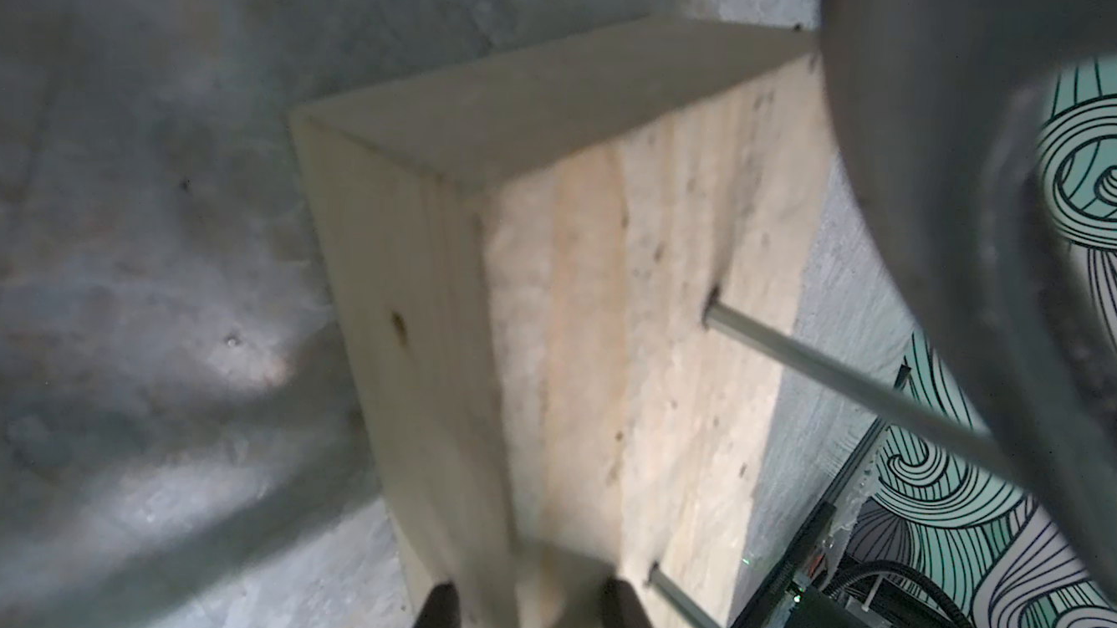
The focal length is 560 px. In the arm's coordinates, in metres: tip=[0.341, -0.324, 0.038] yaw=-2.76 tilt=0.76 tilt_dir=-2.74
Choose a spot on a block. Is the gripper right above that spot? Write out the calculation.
Block: at (604, 308)
Spot straight below the gripper: (529, 602)
Gap right in the image: about 0.003 m
Gap up in the image: about 0.056 m
Image right, in the arm's axes = (cos(yaw), sin(yaw)) = (cos(-2.76), sin(-2.76)) = (-0.928, -0.372)
Image up, in the arm's axes = (-sin(yaw), cos(yaw)) = (0.372, -0.928)
Move = gap right * image right + gap up * image up = 0.003 * (-0.928, -0.372) + 0.056 * (0.372, -0.928) = (0.018, -0.053) m
Goal = tip + move = (0.341, -0.324) + (0.018, -0.053) = (0.359, -0.377) m
Length of the move = sqrt(0.018^2 + (-0.053)^2) = 0.056 m
Lined up (within 0.02 m)? 0.056 >= 0.02, so no
